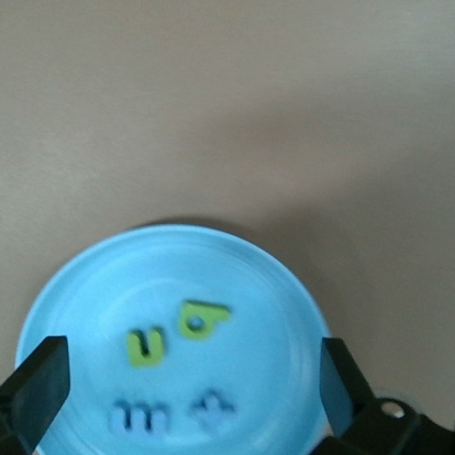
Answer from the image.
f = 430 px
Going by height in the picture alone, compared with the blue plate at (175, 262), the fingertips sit lower.
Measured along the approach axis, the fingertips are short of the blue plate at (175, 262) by 117 millimetres.
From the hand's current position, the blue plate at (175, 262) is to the left.
